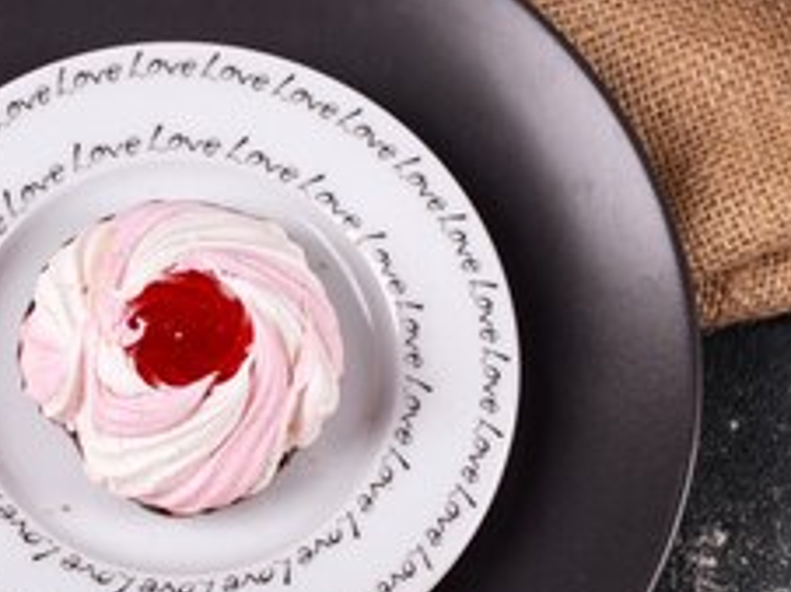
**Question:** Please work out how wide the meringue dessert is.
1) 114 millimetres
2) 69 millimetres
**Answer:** 2)

